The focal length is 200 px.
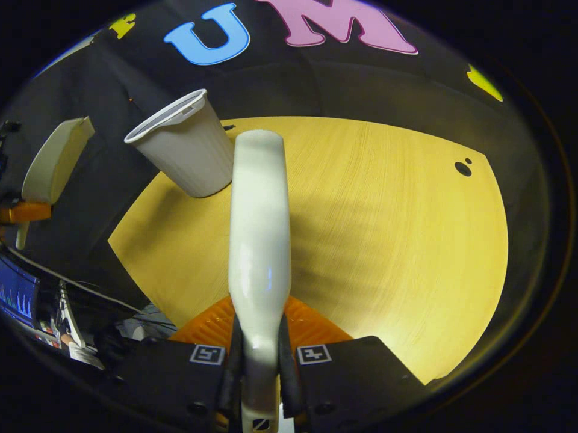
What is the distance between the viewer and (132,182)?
2.260ft

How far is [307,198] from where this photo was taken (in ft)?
1.069

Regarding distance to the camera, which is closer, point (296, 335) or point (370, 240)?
point (296, 335)

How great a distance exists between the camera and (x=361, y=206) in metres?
0.295

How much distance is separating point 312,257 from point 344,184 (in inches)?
6.05

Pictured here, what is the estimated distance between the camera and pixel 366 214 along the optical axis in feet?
0.937

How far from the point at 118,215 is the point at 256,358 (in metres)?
1.001

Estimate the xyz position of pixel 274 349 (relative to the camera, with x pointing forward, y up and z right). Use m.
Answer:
(0.086, -0.086, -0.004)

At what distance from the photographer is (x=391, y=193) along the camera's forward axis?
11.77 inches

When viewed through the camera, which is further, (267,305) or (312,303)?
(312,303)

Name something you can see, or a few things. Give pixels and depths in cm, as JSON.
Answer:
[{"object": "broom", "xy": [259, 240], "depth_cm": 10.4}]

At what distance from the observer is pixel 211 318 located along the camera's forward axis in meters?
0.094

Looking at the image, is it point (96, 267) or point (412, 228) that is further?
point (96, 267)

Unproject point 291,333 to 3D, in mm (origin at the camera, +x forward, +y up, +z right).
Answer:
(87, -72, 4)

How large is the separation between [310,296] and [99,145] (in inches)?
41.15

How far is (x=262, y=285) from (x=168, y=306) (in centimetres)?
30.0

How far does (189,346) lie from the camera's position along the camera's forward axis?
0.189 feet

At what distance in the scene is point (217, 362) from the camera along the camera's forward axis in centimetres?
5.1
